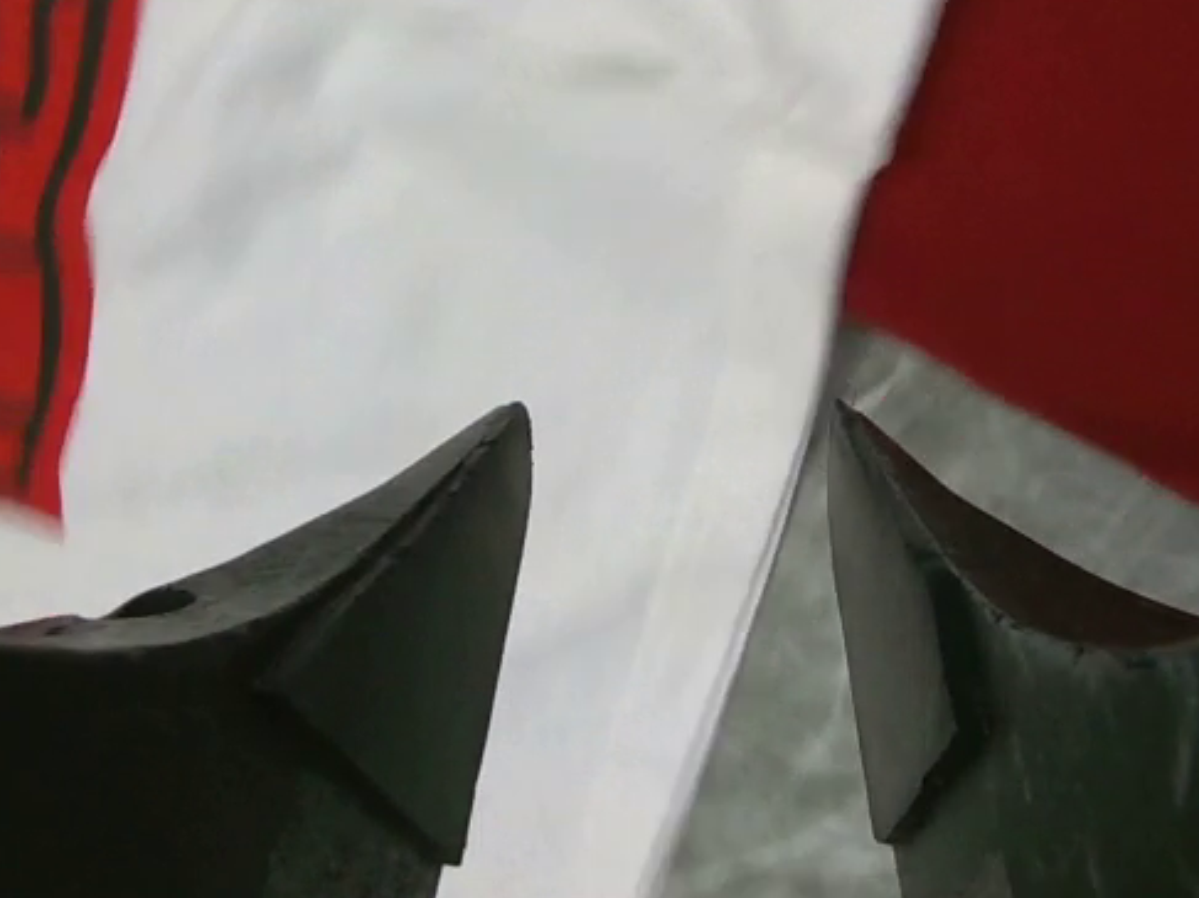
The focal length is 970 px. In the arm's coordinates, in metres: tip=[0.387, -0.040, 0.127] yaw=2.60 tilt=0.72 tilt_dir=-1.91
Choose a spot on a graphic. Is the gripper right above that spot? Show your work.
Graphic: at (18, 35)
Going straight down, the gripper lands at: (767, 309)
Gap right in the image ~ -0.220 m
Gap up in the image ~ 0.075 m
Image right, in the arm's axes = (cos(yaw), sin(yaw)) = (cos(2.60), sin(2.60)) = (-0.857, 0.516)
Image up, in the arm's axes = (-sin(yaw), cos(yaw)) = (-0.516, -0.857)
Move = gap right * image right + gap up * image up = -0.220 * (-0.857, 0.516) + 0.075 * (-0.516, -0.857) = (0.150, -0.178) m
Goal = tip + move = (0.387, -0.040) + (0.150, -0.178) = (0.537, -0.218) m
Distance to move = sqrt(0.150**2 + (-0.178)**2) = 0.233 m
Lined up (within 0.02 m)? 0.233 >= 0.02, so no
